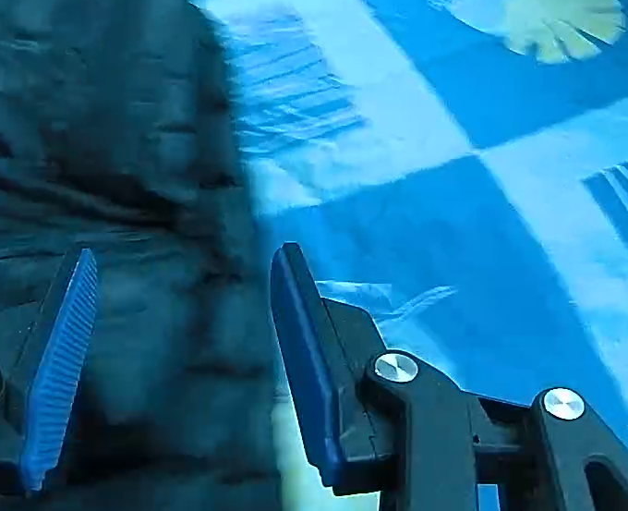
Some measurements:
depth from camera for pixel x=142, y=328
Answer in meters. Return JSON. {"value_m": 0.22}
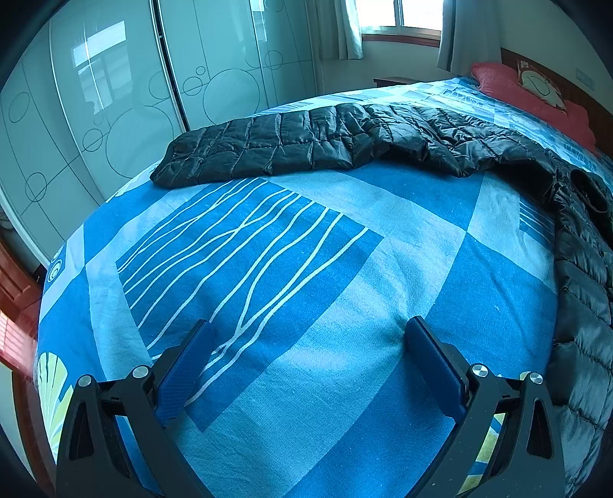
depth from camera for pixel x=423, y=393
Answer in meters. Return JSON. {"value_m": 0.08}
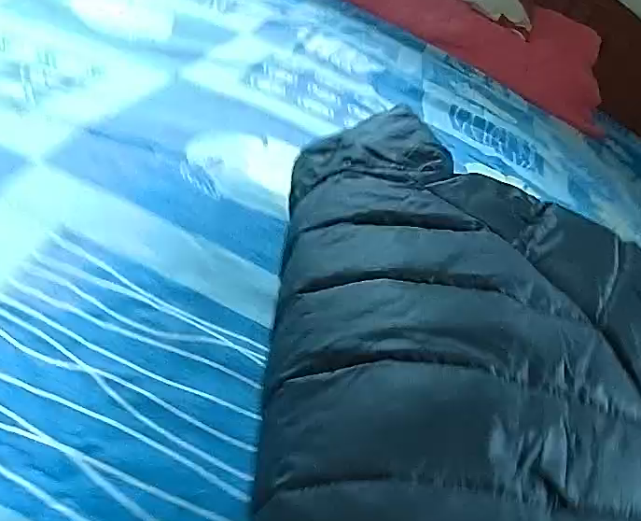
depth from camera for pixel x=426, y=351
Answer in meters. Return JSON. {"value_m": 0.16}
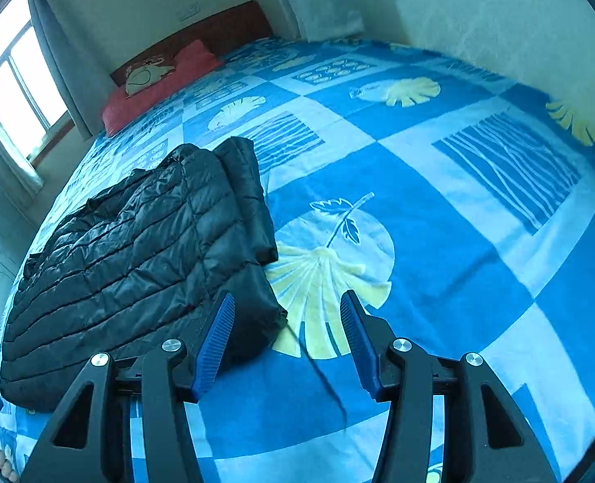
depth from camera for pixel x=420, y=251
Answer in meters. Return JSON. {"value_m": 0.17}
